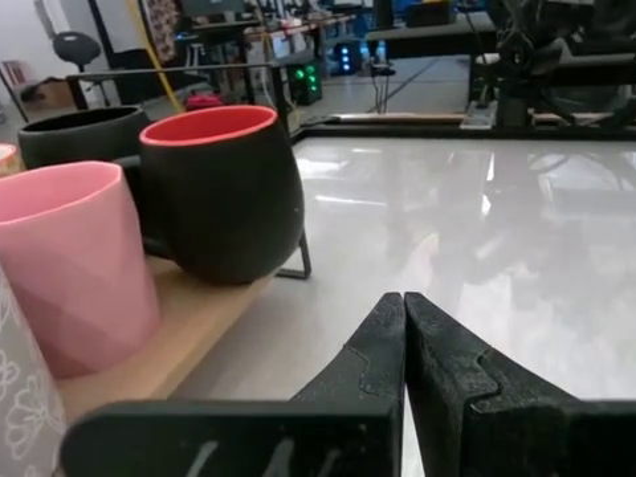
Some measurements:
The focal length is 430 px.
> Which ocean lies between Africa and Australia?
The Indian Ocean
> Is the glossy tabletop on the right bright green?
No, it's white or pale grey.
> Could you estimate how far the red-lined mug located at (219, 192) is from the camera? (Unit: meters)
0.260 metres or so.
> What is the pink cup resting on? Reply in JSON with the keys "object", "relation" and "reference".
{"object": "pink cup", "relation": "on", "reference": "light wooden board"}
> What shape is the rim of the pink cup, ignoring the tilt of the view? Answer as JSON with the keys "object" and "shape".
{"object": "rim of the pink cup", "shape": "round"}
